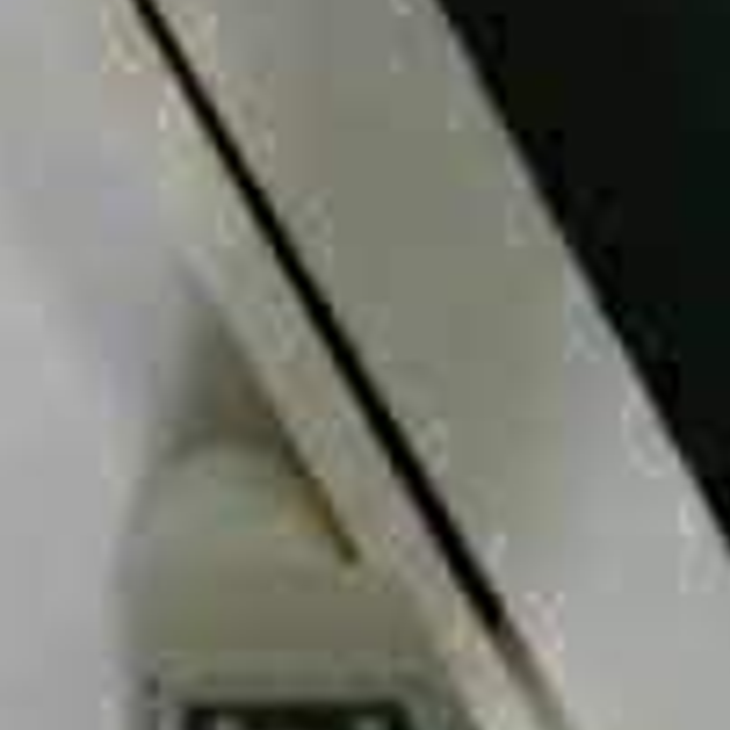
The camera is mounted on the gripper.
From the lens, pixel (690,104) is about one hundred fifty-eight millimetres away.
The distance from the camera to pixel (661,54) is one hundred fifty-seven millimetres.
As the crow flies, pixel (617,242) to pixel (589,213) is five millimetres.
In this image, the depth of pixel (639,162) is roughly one hundred fifty-eight millimetres.
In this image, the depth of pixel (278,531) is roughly one hundred thirty-eight millimetres.
